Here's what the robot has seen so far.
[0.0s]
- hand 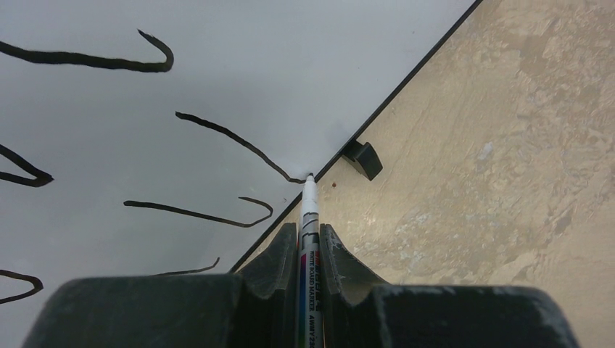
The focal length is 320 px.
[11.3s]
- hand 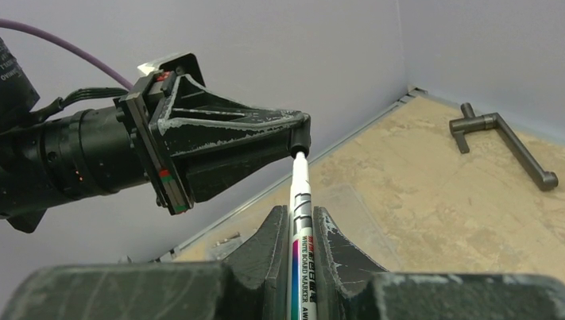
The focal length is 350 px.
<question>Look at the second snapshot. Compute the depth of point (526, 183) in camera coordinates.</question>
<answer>506mm</answer>
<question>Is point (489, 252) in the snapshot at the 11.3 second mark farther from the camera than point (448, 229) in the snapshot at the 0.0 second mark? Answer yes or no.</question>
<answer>yes</answer>
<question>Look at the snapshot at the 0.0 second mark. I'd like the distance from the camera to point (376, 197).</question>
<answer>235mm</answer>
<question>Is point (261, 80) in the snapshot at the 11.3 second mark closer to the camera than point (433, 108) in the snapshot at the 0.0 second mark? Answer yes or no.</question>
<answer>no</answer>
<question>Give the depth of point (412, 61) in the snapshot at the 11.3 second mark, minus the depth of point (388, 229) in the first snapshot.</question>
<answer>543mm</answer>
